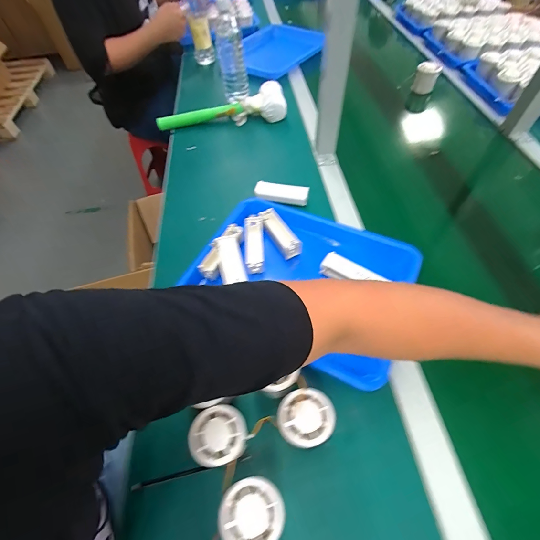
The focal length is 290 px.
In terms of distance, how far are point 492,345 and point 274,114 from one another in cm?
67.1

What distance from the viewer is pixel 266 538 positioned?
0.27 m

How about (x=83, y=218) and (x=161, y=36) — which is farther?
(x=83, y=218)

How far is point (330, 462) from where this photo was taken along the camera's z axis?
1.139 feet

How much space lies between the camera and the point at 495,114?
0.69m

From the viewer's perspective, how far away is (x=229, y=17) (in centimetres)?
65.1

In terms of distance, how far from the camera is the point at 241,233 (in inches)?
20.48

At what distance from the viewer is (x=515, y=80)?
685 millimetres

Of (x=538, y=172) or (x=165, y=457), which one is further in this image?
(x=538, y=172)

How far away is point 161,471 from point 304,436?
7.30 inches

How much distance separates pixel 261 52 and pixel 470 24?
24.52 inches

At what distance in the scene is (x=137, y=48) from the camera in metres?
1.01

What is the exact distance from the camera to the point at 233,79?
30.12 inches

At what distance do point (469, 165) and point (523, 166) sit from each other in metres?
0.15

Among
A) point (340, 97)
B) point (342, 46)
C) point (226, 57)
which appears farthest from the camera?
point (226, 57)

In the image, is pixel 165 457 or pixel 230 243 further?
pixel 230 243

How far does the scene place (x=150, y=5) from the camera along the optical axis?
3.214 feet

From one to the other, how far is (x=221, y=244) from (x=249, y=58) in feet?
2.69

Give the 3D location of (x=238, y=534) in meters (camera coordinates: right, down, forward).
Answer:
(-0.030, 0.251, 0.276)

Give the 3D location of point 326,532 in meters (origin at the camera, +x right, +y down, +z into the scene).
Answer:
(0.060, 0.282, 0.314)

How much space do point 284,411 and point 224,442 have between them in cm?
7.4

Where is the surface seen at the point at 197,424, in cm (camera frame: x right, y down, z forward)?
(-8.3, 17.6, 33.0)

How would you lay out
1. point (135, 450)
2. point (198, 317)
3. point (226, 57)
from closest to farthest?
point (198, 317)
point (135, 450)
point (226, 57)
